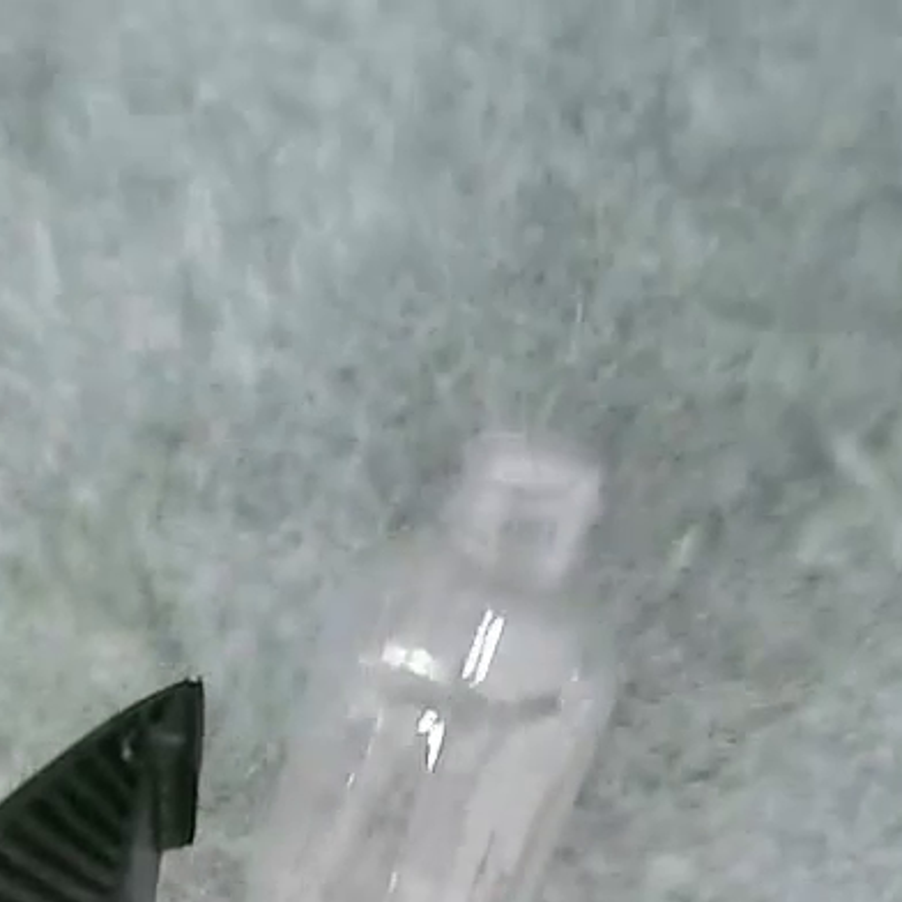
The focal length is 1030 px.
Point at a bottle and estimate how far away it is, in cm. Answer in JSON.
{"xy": [438, 753], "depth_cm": 17.9}
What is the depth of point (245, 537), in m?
0.16
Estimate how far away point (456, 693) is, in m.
0.17
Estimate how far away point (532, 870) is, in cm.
18.8
